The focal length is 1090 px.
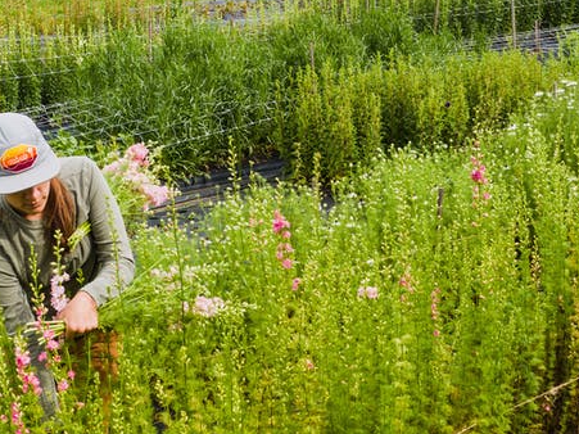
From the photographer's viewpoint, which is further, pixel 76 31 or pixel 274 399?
pixel 76 31

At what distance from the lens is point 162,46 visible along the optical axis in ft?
33.8

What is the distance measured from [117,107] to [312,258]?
5546 mm

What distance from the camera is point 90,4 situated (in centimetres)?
1565

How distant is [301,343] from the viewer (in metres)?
3.73

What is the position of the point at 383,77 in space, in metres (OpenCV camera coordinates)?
(0.83, -1.23, 9.74)

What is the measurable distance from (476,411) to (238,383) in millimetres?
1098

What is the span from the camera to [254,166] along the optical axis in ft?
32.0

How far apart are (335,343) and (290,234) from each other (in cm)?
156

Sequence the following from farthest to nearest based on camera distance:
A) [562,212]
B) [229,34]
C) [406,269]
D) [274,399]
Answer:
[229,34] → [562,212] → [406,269] → [274,399]

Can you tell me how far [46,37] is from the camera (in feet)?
39.2

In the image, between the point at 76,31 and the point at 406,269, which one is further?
the point at 76,31

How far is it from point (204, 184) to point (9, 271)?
5.61m

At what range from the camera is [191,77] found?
972 centimetres

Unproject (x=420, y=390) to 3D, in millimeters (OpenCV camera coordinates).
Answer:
(469, 624, 3889)

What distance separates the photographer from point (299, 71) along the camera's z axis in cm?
1000

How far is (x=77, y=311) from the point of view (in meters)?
3.55

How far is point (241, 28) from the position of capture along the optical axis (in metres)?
12.5

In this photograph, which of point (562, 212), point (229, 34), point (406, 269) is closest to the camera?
point (406, 269)

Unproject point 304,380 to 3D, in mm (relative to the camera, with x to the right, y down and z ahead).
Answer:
(51, 549, 3636)

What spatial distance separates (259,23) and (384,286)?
339 inches

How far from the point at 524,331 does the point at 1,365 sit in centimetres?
212

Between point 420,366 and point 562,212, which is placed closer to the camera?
point 420,366
